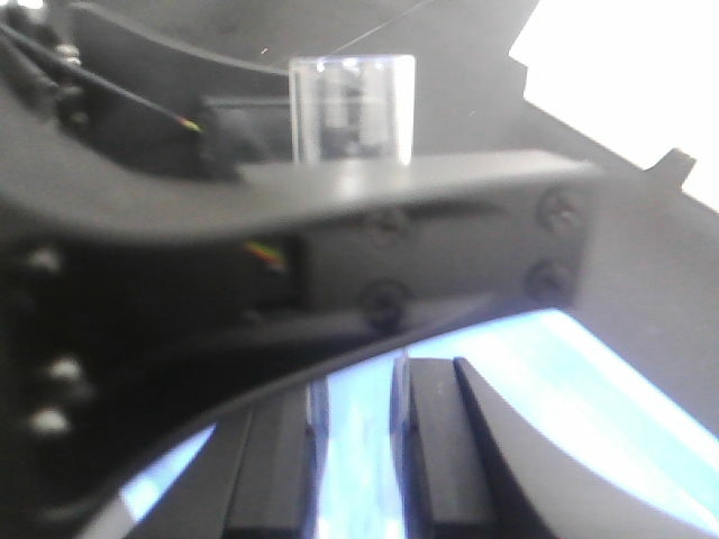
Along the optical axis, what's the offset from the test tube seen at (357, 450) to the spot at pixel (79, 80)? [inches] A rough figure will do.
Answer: 1 inch
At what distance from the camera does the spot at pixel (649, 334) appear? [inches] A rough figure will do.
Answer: 15 inches
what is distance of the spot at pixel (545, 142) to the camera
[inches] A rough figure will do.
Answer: 20 inches
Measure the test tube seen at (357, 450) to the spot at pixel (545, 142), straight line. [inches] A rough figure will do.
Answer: 17 inches
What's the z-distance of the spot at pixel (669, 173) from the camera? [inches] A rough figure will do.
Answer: 19 inches
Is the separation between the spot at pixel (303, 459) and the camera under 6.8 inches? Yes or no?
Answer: yes
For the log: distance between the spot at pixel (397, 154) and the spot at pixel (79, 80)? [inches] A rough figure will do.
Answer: 5 inches
